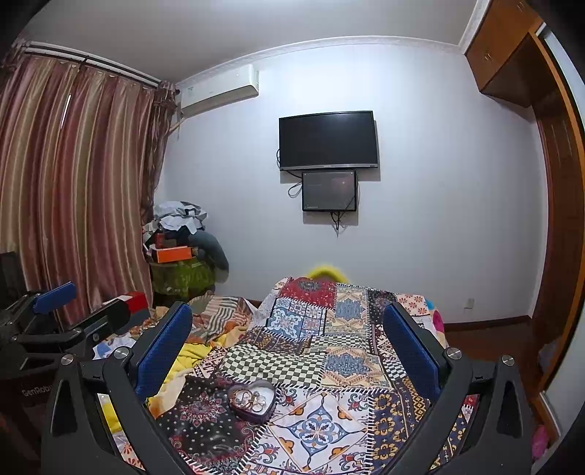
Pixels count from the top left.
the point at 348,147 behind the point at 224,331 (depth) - 411 mm
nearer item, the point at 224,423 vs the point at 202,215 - The point at 224,423
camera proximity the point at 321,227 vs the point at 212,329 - The point at 212,329
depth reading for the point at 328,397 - 375 mm
